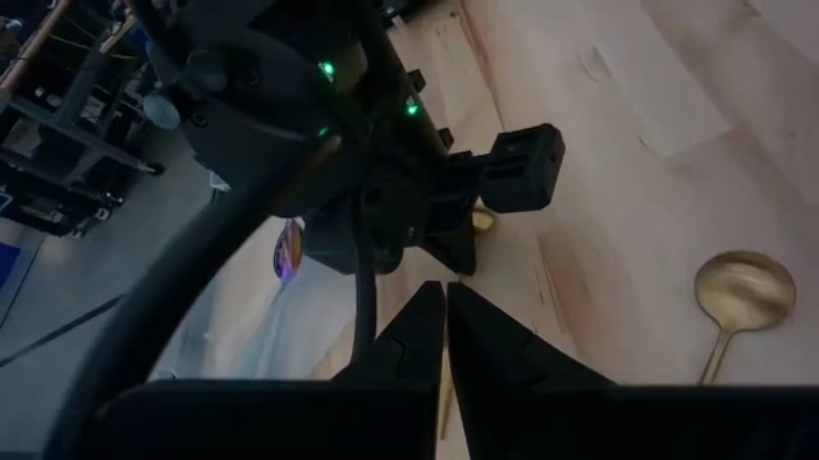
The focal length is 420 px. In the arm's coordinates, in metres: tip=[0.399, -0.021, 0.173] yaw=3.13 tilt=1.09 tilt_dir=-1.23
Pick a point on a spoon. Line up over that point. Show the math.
Spoon: pixel (744, 281)
Where the gripper would land: (604, 424)
Error right in the image ≈ 0.086 m
Error up in the image ≈ 0.053 m
Image right, in the arm's axes = (cos(yaw), sin(yaw)) = (cos(3.13), sin(3.13)) = (-1.000, 0.012)
Image up, in the arm's axes = (-sin(yaw), cos(yaw)) = (-0.012, -1.000)
Move = error right * image right + error up * image up = 0.086 * (-1.000, 0.012) + 0.053 * (-0.012, -1.000) = (-0.087, -0.052) m
New position = tip + move = (0.399, -0.021) + (-0.087, -0.052) = (0.312, -0.073) m
Length of the move = sqrt((-0.087)^2 + (-0.052)^2) = 0.101 m
Lined up before the move (within 0.02 m)? 0.101 >= 0.02, so no
